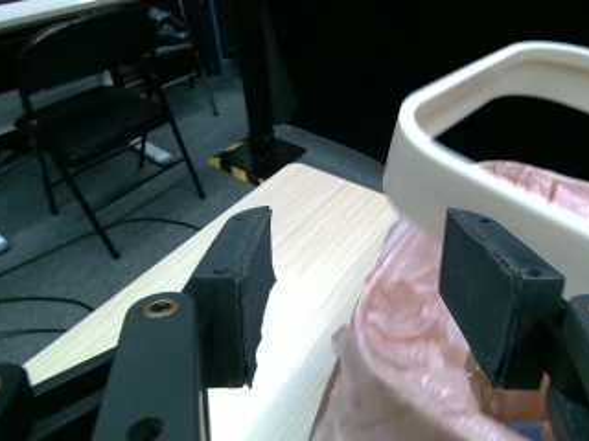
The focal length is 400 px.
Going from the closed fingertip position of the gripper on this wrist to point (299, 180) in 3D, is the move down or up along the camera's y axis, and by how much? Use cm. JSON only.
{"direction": "up", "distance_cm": 8.0}

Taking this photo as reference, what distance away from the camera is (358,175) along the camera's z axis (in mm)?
1729

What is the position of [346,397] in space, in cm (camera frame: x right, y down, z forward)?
(2.0, 6.9, 15.2)

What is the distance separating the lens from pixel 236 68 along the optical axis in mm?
2601

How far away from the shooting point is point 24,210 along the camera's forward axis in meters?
1.751

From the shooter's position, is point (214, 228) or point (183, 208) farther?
point (183, 208)

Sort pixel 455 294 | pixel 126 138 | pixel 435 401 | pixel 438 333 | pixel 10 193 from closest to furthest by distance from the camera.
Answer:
pixel 455 294 < pixel 435 401 < pixel 438 333 < pixel 126 138 < pixel 10 193

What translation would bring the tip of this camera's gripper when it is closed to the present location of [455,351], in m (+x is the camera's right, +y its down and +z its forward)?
(0.043, 0.042, 0.033)

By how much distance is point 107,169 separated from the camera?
1.917 metres

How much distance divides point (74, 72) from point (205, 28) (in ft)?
4.070

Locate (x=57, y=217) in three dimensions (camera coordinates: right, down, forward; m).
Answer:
(-0.965, -0.011, 1.701)

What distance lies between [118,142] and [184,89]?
132.8 cm

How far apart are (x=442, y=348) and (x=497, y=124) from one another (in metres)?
1.210

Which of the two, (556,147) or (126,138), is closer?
(556,147)

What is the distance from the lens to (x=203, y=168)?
191.4 cm

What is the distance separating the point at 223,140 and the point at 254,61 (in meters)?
0.563

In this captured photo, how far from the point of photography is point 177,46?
6.600 ft

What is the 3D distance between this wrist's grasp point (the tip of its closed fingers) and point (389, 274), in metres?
0.066

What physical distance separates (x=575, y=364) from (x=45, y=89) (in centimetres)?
139.5

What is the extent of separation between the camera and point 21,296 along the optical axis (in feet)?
4.602

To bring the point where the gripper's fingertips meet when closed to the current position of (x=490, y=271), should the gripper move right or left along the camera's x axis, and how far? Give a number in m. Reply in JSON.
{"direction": "right", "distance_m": 0.021}

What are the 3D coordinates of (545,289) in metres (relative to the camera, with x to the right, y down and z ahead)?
(0.044, 0.012, 0.067)

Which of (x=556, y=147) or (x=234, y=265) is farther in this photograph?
(x=556, y=147)

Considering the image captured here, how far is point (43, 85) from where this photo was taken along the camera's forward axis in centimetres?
115.3

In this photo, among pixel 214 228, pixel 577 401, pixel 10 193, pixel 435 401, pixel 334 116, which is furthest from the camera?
pixel 10 193

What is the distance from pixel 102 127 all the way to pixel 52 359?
3.453ft

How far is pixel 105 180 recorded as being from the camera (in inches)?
73.21
